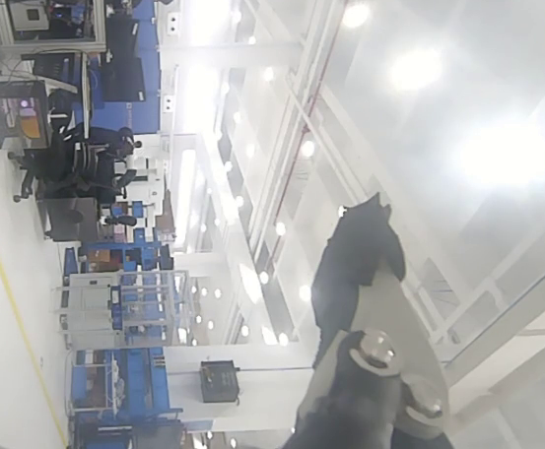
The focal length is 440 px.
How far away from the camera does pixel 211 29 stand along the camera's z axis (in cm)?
651.1

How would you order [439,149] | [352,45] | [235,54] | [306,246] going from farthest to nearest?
[306,246], [235,54], [352,45], [439,149]

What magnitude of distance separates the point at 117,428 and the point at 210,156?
13.350 ft

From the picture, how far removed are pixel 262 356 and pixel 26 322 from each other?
12.062 feet

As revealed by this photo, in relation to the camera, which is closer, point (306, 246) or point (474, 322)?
point (474, 322)

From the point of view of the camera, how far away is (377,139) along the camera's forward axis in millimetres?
5706

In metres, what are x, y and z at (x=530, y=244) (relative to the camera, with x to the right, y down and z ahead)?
(1.912, 0.127, 4.444)

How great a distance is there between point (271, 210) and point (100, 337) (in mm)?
3306

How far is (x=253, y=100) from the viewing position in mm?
6856

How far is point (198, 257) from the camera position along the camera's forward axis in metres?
6.86

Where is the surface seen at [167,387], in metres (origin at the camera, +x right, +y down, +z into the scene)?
(-1.458, 2.198, 5.952)

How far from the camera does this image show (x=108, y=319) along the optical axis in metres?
5.43

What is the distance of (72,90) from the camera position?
10.114ft

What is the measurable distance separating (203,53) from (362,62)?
81.41 inches

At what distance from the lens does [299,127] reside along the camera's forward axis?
6645mm

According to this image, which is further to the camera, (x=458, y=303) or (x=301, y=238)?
(x=301, y=238)

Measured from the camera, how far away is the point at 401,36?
5.12 meters

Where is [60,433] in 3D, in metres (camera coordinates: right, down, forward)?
(-2.531, 2.542, 4.947)

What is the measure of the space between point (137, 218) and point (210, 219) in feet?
6.07

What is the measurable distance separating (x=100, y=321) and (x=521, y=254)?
14.149 feet

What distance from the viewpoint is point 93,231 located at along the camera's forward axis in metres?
4.80

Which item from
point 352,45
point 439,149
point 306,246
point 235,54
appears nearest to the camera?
point 439,149

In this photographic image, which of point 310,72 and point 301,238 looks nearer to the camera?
point 310,72
